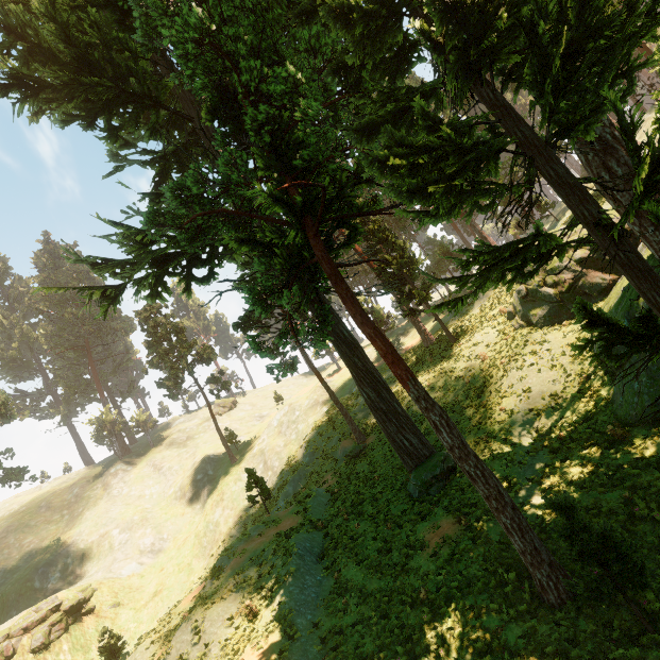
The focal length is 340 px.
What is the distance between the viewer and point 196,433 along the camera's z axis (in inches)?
2447

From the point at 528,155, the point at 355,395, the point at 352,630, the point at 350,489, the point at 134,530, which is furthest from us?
the point at 134,530

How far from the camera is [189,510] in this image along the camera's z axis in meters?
42.2

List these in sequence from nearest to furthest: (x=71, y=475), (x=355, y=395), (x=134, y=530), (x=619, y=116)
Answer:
(x=619, y=116) → (x=355, y=395) → (x=134, y=530) → (x=71, y=475)

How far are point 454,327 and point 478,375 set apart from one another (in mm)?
11160

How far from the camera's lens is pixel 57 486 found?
2480 inches

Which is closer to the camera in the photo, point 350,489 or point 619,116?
point 619,116

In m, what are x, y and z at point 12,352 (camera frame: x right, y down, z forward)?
(-71.12, 5.07, 76.78)

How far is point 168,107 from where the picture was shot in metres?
22.0

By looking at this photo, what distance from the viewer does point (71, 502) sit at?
52.1 m

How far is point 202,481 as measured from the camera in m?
44.3

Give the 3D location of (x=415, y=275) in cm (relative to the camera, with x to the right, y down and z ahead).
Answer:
(793, -501, 3159)

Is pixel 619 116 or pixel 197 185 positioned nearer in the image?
pixel 619 116

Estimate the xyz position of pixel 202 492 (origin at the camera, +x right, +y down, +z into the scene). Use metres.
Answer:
(-16.06, 20.57, 42.97)

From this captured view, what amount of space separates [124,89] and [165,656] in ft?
101

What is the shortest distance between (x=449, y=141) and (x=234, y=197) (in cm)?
996

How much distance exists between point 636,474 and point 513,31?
13653 mm

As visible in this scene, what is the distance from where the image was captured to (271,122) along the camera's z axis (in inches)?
516

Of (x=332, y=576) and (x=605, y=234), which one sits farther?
(x=332, y=576)

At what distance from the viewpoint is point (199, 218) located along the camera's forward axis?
1393 cm

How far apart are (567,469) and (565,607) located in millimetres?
5456

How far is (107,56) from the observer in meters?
19.5

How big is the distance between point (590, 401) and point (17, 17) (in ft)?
112
